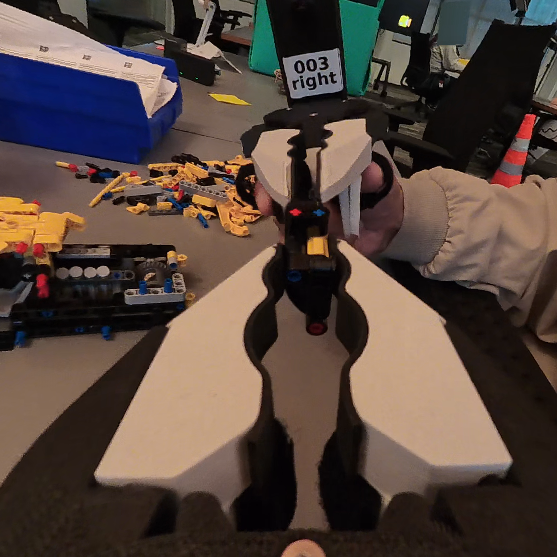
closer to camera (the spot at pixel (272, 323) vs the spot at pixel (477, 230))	the spot at pixel (272, 323)
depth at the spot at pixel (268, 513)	20.5 centimeters
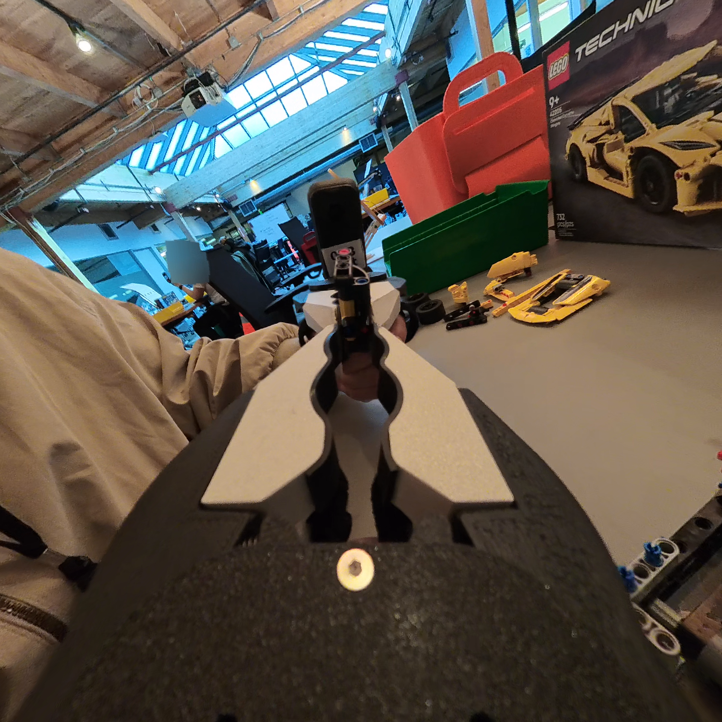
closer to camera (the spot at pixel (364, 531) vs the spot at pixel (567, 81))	the spot at pixel (364, 531)
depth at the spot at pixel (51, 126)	385.6 centimeters
